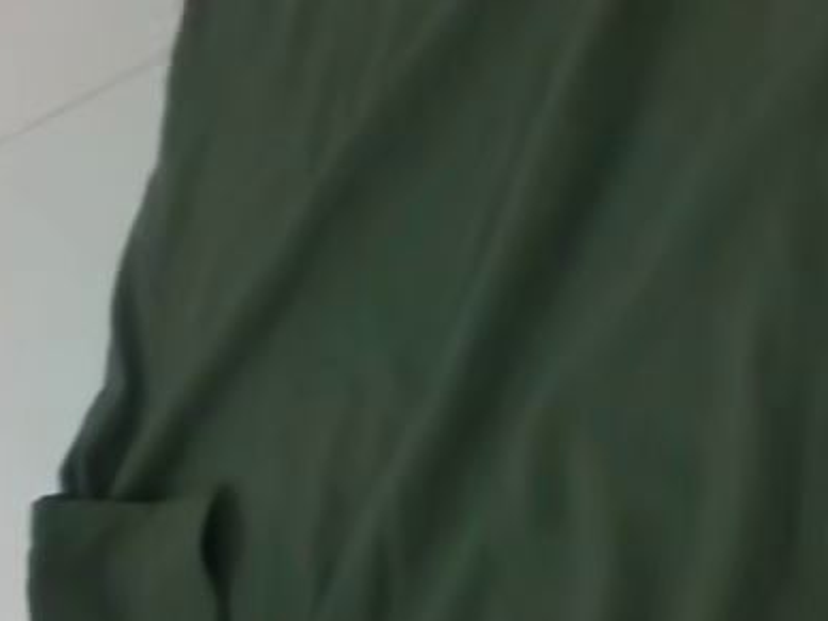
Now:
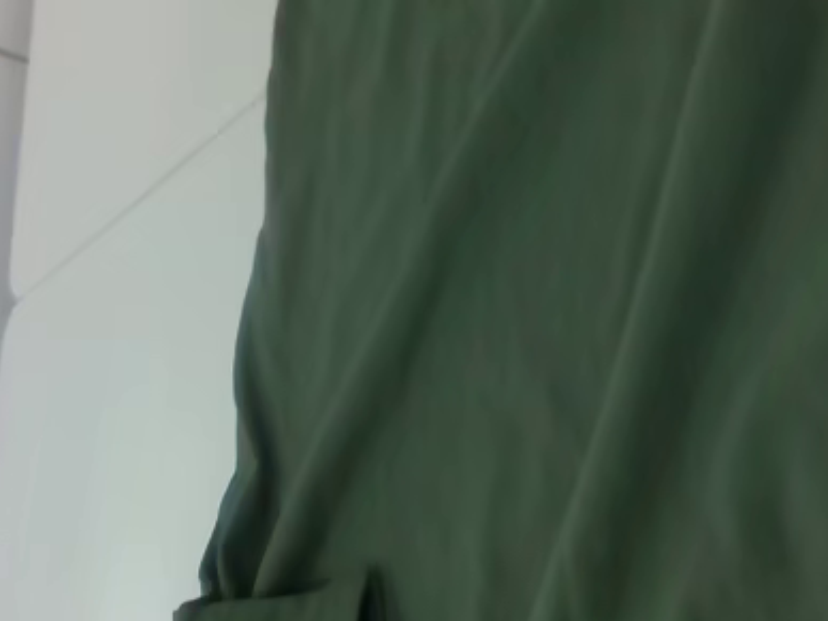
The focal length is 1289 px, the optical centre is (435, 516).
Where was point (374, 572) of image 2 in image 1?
[223, 490]
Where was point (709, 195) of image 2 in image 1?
[543, 220]
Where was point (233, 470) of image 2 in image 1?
[101, 386]
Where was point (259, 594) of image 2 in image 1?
[115, 497]
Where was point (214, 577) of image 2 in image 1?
[72, 478]
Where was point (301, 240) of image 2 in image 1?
[191, 189]
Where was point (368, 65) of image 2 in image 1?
[272, 45]
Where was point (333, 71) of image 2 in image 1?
[240, 43]
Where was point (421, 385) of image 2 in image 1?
[286, 336]
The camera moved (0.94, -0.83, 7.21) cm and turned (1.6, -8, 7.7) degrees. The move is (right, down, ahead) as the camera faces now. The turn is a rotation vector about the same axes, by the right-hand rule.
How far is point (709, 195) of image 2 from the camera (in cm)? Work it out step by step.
Match in image 1: (543, 220)
Lens distortion: small
Corrected for the turn = (543, 220) rotated by (-1.6, 8, -7.7) degrees = (687, 228)
Shift in y = 228 - 195 = 33 px
Pixels from centre = 228 - 516 = -288 px
Depth = (focal length * move down - pixels from centre * move ahead) / shift = (1289 * (-0.83) - (-288) * 7.21) / 33 = (-1069.87 - (-2076.48)) / 33 = 1006.61 / 33 = 30.5 cm
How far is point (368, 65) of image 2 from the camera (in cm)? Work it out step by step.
Match in image 1: (272, 45)
Lens distortion: small
Corrected for the turn = (272, 45) rotated by (-1.6, 8, -7.7) degrees = (395, 104)
Shift in y = 104 - 65 = 39 px
Pixels from centre = 104 - 516 = -412 px
Depth = (focal length * move down - pixels from centre * move ahead) / shift = (1289 * (-0.83) - (-412) * 7.21) / 39 = (-1069.87 - (-2970.52)) / 39 = 1900.65 / 39 = 48.7 cm
